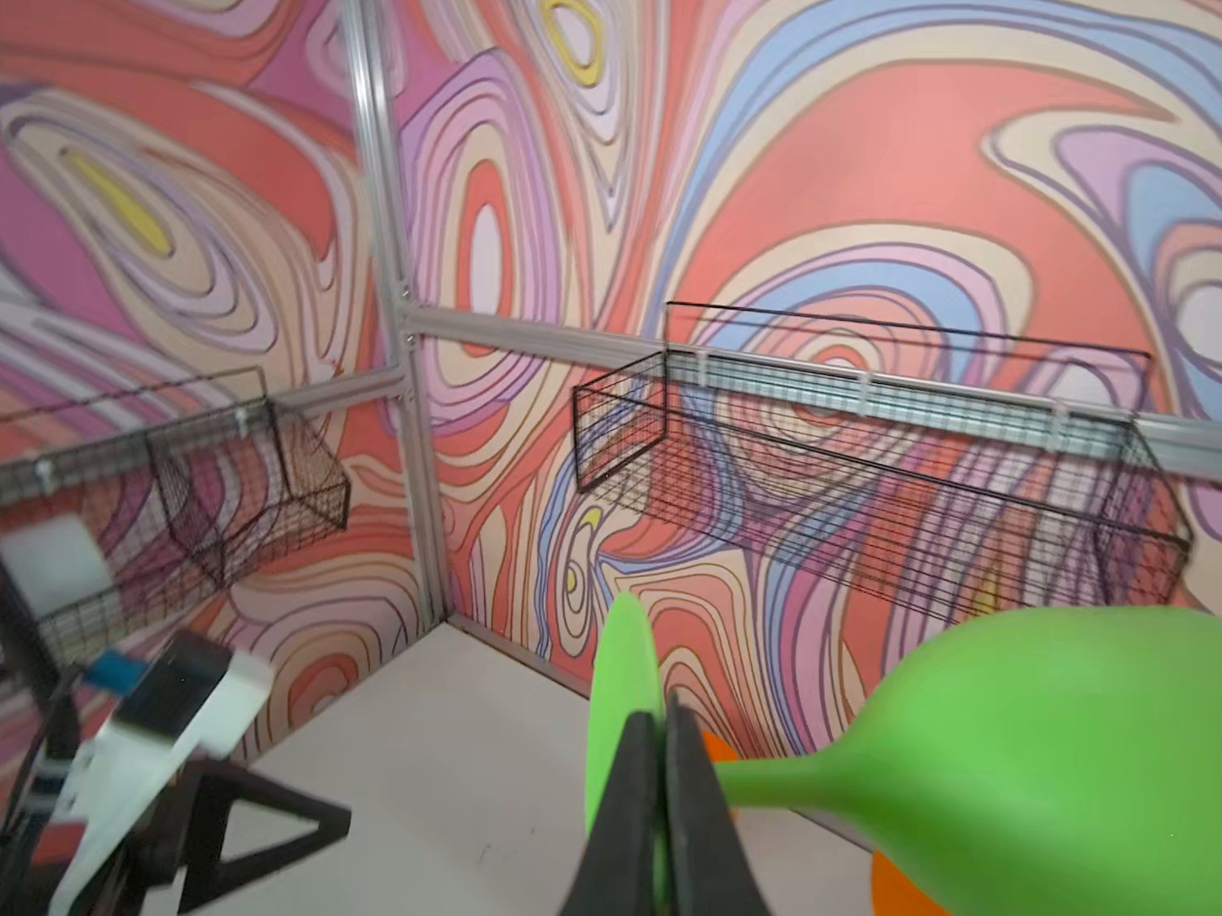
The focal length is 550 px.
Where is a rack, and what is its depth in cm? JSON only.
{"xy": [973, 499], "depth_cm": 48.0}
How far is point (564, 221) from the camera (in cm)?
62.3
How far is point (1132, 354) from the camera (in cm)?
39.9
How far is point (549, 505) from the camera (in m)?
0.749
